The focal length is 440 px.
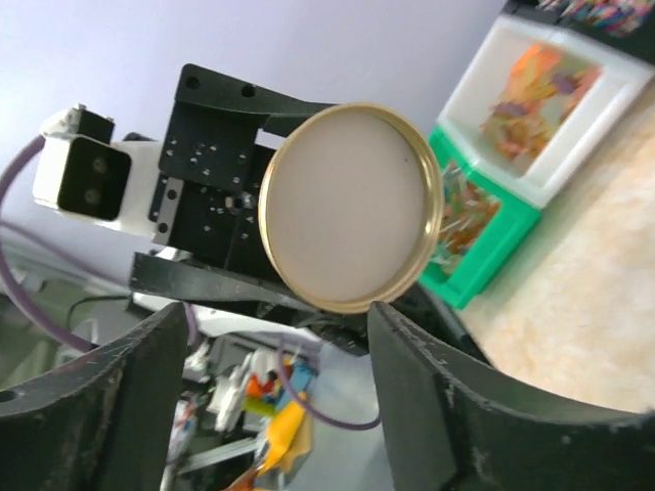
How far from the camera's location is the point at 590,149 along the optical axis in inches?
14.17

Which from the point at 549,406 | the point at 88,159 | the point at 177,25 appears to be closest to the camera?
the point at 549,406

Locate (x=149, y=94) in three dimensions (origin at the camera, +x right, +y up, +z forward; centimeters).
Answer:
(-28.2, 24.0, 67.9)

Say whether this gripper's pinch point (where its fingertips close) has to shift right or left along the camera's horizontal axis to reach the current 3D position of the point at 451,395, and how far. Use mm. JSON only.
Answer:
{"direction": "right", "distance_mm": 39}

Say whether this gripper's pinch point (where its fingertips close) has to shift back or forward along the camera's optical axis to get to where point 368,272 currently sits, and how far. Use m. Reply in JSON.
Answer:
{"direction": "forward", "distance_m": 0.047}

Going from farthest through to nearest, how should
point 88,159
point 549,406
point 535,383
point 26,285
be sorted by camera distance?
point 26,285 → point 535,383 → point 88,159 → point 549,406

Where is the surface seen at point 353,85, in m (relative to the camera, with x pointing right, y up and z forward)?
(0.040, 0.253, 0.707)

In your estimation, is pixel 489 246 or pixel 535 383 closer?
pixel 535 383

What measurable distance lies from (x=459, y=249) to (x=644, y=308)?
7.67 inches

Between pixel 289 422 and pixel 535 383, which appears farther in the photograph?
pixel 289 422

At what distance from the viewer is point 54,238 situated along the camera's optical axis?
74.3 centimetres

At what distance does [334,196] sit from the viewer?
186mm

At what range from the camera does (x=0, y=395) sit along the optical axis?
0.069m

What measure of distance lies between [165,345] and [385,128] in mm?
126

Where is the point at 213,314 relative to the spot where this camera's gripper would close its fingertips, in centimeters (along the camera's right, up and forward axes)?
(-13.3, -6.9, 42.1)

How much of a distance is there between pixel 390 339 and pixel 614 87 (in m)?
0.325

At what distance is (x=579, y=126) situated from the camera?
0.360 meters

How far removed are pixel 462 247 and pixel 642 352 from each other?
204 mm

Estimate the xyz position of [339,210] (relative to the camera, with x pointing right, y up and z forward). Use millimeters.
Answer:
(4, 15, 188)

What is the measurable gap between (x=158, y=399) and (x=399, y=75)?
0.691 m

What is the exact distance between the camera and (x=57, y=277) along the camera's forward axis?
0.760 metres

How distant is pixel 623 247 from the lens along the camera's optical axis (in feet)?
1.082

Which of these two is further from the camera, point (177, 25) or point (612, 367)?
point (177, 25)

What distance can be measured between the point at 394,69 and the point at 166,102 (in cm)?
36.5

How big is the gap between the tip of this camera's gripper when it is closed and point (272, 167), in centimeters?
5.5

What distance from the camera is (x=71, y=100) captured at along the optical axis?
2.194 ft

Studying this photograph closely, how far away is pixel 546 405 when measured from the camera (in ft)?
0.231
